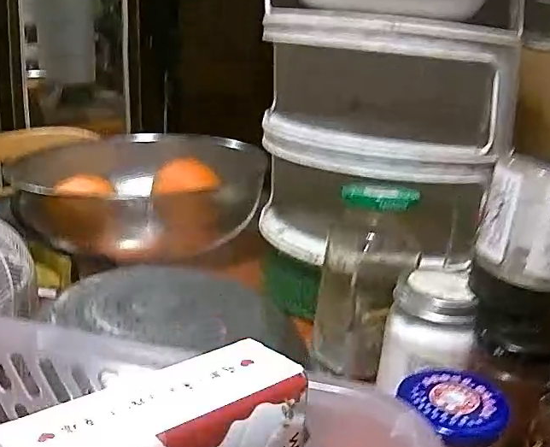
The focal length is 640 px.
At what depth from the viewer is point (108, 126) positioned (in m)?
1.219

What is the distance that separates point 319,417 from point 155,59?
1063mm

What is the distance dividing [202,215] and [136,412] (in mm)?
548

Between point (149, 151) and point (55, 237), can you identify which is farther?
point (149, 151)

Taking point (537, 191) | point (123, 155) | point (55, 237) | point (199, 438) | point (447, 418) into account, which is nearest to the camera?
point (199, 438)

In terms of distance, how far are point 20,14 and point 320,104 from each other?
0.754m

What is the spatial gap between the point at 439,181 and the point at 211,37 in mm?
867

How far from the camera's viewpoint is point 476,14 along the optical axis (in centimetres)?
48.7

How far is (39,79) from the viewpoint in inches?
43.79

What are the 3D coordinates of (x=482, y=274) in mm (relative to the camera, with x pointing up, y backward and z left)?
(-28, -383, -130)

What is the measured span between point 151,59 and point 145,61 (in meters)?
0.012

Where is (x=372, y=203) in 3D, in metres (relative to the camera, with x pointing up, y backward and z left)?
(0.015, -0.450, -0.070)

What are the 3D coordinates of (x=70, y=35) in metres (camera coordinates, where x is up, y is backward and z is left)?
(0.364, -1.117, 0.367)

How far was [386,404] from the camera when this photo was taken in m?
0.227

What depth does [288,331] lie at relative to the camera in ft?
1.392

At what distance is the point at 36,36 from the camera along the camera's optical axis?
1.080 m

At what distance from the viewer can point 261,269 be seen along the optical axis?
0.621m

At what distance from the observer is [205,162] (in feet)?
2.532

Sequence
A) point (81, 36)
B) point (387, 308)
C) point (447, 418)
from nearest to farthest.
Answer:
point (447, 418) → point (387, 308) → point (81, 36)

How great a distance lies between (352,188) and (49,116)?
33.54 inches

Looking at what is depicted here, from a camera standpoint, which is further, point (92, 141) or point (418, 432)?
point (92, 141)

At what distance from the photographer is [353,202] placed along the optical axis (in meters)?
0.455

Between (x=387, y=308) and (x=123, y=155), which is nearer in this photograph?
(x=387, y=308)
